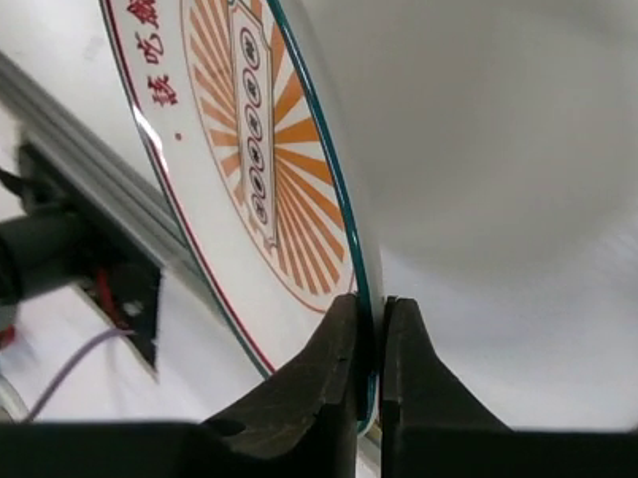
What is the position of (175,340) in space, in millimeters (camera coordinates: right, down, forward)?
(-103, 74, 471)

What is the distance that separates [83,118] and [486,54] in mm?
337

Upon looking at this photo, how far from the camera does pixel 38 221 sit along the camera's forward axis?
1.589 feet

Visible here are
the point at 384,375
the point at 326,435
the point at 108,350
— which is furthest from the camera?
the point at 108,350

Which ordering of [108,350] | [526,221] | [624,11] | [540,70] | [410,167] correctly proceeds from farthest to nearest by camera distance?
1. [108,350]
2. [410,167]
3. [526,221]
4. [540,70]
5. [624,11]

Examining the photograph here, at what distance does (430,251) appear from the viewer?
10.68 inches

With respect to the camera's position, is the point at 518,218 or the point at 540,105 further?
the point at 518,218

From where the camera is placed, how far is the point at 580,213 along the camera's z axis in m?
0.22

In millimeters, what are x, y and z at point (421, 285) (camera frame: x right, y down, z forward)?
(47, 21, 282)

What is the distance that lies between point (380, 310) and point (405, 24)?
154 mm

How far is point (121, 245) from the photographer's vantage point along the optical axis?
18.65 inches

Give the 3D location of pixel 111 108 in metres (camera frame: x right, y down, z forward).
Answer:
(-0.138, -0.088, 0.438)

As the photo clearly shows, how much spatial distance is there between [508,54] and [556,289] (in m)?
0.09

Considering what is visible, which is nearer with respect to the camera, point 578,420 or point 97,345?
point 578,420

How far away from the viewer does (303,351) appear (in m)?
0.11

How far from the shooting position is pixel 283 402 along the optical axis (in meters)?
0.09

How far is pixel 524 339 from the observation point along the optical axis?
251mm

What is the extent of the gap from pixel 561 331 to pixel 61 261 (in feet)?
1.24

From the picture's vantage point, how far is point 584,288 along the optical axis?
22.5 cm

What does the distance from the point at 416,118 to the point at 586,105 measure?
2.83 inches

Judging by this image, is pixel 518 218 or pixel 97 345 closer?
pixel 518 218

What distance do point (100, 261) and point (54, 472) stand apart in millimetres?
491

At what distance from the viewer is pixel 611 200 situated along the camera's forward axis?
0.21 meters
